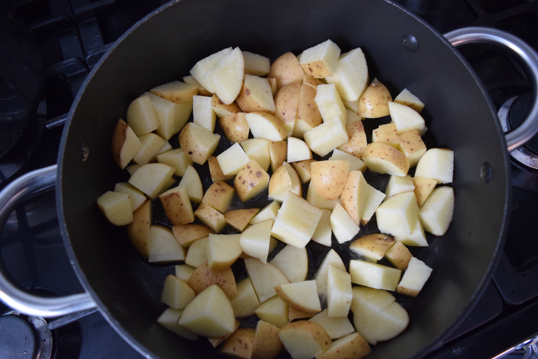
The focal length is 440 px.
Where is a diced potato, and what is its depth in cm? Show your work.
Position in the image: (296, 220)
Edge pixels: (288, 244), (303, 199)
Size in the image = √((303 − 288)² + (244 − 199)²) = 47 px
Physical size ≈ 3.2 cm
Distance = focal length × physical size / size in the image = 440 × 3.2 / 47 = 30.0 cm
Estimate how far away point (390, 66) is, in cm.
33.7
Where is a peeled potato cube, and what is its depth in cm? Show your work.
Position in the image: (209, 314)
Edge pixels: (178, 322), (232, 308)
Size in the image = √((232 − 178)² + (322 − 308)²) = 56 px
Physical size ≈ 3.5 cm
Distance = focal length × physical size / size in the image = 440 × 3.5 / 56 = 27.5 cm
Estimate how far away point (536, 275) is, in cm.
28.8
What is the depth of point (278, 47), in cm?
35.0
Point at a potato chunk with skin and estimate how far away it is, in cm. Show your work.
Position in the image: (124, 144)
Edge pixels: (122, 119), (125, 167)
Size in the image = √((125 − 122)² + (167 − 119)²) = 48 px
Physical size ≈ 3.4 cm
Distance = focal length × physical size / size in the image = 440 × 3.4 / 48 = 31.2 cm
